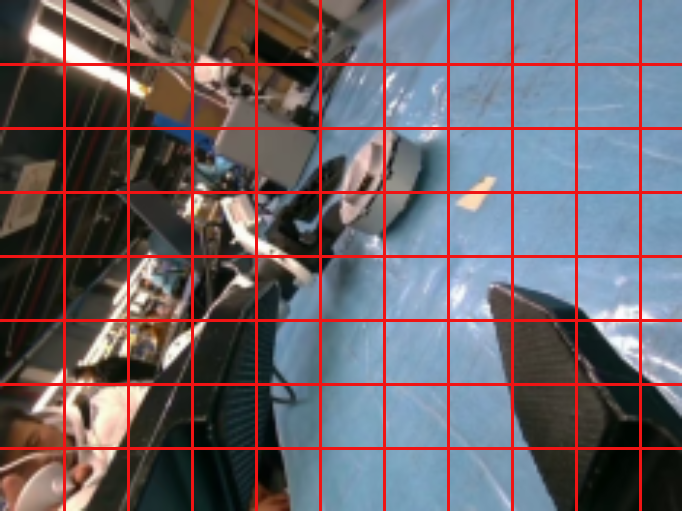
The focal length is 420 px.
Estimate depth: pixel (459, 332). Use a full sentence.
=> The depth of pixel (459, 332) is 22.4 centimetres.
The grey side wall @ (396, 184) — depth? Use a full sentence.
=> Relative to the camera, the grey side wall @ (396, 184) sits at a depth of 33.5 centimetres.
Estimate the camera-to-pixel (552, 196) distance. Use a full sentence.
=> The distance between the lens and pixel (552, 196) is 20.6 centimetres.
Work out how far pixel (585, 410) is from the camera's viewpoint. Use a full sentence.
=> The camera is separated from pixel (585, 410) by 6.5 centimetres.
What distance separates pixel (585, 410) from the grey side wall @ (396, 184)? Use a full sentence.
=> Pixel (585, 410) and the grey side wall @ (396, 184) are 28.3 centimetres apart.
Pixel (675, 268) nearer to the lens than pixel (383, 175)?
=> yes
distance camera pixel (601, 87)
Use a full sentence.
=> From the viewpoint of this photo, pixel (601, 87) is 20.7 centimetres away.
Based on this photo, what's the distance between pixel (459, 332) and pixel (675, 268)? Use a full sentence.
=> The distance of pixel (459, 332) from pixel (675, 268) is about 10.3 centimetres.
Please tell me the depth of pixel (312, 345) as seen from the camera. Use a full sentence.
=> Pixel (312, 345) sits 40.6 centimetres from the camera.
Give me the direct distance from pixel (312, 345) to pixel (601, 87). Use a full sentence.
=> The Euclidean distance from pixel (312, 345) to pixel (601, 87) measures 30.3 centimetres.
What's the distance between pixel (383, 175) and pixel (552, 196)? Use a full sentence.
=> The 3D distance between pixel (383, 175) and pixel (552, 196) comes to 14.8 centimetres.
